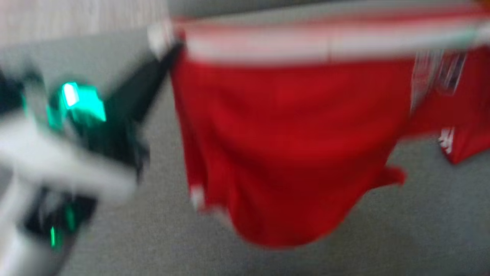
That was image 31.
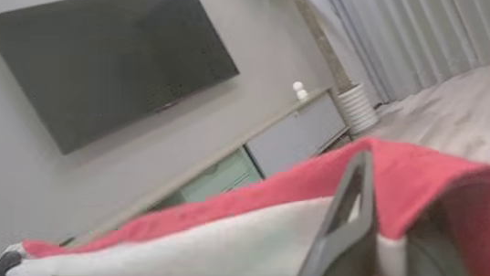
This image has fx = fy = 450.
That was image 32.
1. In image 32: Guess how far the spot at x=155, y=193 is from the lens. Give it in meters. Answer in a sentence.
The spot at x=155, y=193 lies at roughly 2.49 meters from the camera.
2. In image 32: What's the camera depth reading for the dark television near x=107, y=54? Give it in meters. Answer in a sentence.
The camera sees the dark television near x=107, y=54 at a depth of 2.74 meters.
